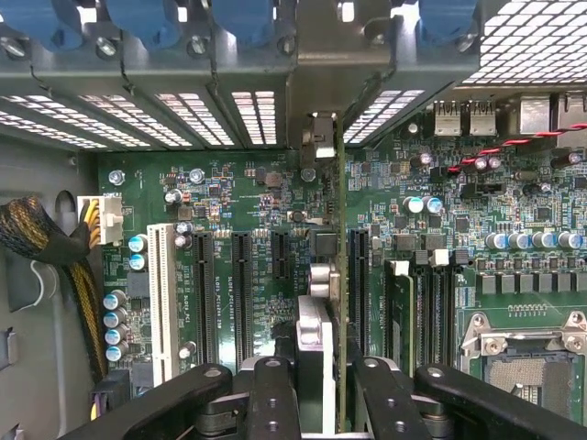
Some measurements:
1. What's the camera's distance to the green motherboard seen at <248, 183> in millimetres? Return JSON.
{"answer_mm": 191}
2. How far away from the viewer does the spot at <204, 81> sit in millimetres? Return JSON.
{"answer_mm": 88}
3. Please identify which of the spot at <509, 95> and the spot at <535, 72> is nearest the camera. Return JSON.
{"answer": "spot at <535, 72>"}
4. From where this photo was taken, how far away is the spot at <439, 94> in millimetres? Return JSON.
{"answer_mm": 104}
